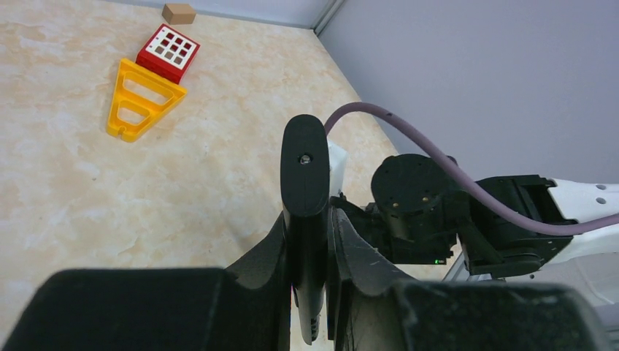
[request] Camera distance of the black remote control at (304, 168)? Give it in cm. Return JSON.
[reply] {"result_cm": 9.4}
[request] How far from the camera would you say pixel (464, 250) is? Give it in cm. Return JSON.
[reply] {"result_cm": 27.7}
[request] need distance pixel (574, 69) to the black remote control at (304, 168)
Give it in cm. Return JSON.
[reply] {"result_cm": 74.1}
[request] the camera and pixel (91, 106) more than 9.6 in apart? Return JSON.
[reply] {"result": true}
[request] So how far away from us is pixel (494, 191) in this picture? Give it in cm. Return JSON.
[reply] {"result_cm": 28.0}
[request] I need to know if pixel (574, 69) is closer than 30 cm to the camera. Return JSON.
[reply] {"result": false}
